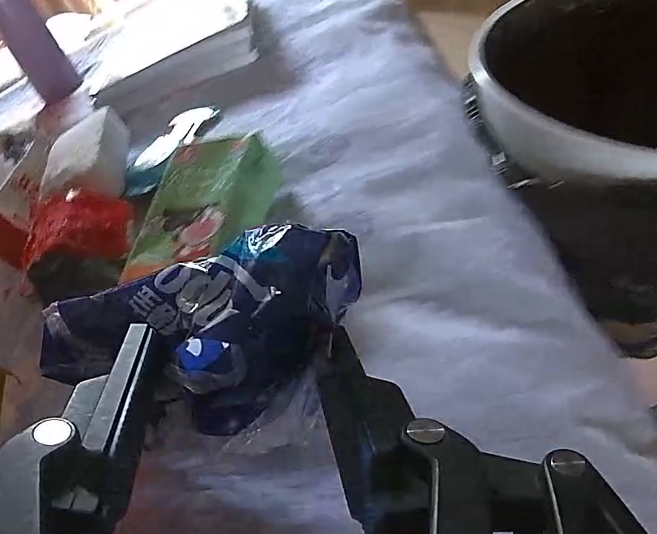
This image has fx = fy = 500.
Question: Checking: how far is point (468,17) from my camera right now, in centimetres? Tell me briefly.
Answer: In this image, the depth of point (468,17) is roughly 131.0 centimetres.

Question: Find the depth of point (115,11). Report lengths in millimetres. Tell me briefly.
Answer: Point (115,11) is at a depth of 3005 millimetres.

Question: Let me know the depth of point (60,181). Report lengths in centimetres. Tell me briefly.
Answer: Point (60,181) lies at roughly 24.8 centimetres from the camera.

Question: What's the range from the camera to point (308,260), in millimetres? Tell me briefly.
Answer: Point (308,260) has a depth from the camera of 122 millimetres.

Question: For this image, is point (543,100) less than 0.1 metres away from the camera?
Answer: No

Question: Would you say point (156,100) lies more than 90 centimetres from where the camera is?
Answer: No

